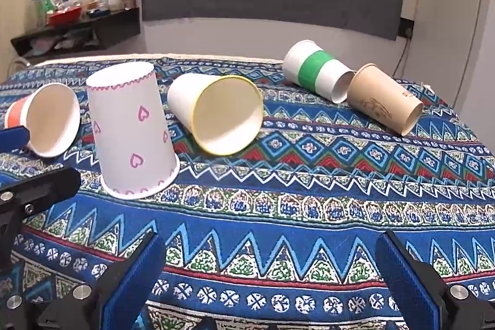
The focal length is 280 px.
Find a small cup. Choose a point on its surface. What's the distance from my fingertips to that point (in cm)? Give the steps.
Where the fingertips would meet: pixel (268, 235), depth: about 12.9 cm
Small cup: pixel (219, 108), depth: about 23.9 cm
Forward = object depth - fingertip depth = 23.9 - 12.9 = 11.0 cm
Right of the fingertips: about -4.3 cm
Down from the fingertips: about -8.2 cm
Straight-line distance = sqrt(forward^2 + right^2 + down^2) = sqrt(11.0^2 + (-4.3)^2 + (-8.2)^2) = 14.4 cm
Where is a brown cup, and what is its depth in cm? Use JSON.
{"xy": [375, 94], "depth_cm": 31.2}
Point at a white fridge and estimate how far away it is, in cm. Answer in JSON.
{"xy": [467, 28], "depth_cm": 59.2}
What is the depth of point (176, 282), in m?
0.146
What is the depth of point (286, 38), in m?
1.088
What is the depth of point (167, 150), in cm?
20.9
